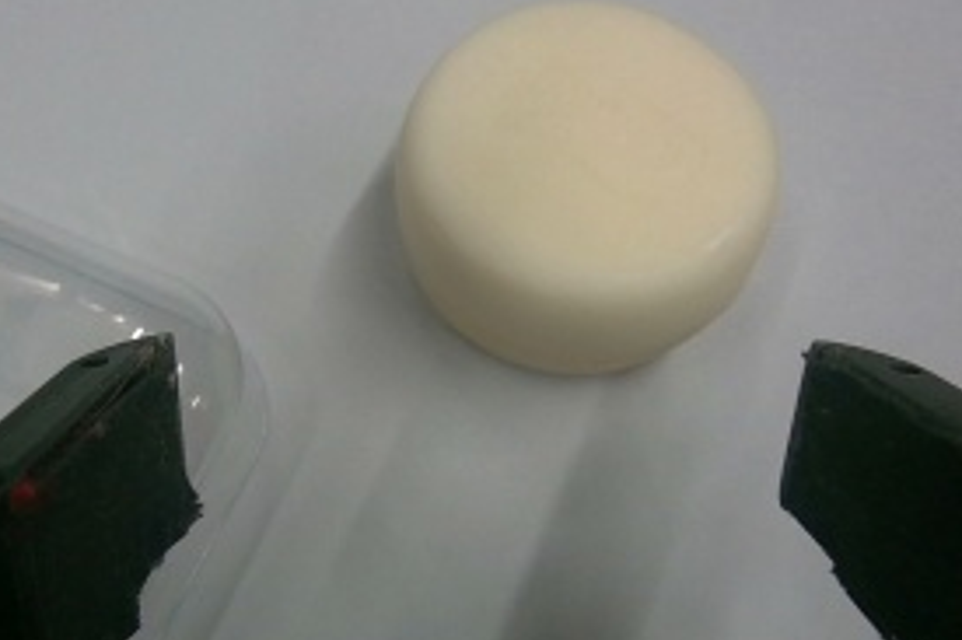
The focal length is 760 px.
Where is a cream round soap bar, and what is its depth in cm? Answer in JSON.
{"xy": [585, 208], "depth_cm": 12.1}
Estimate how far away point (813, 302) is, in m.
0.155
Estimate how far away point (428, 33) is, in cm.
18.4
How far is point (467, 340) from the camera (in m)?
0.154
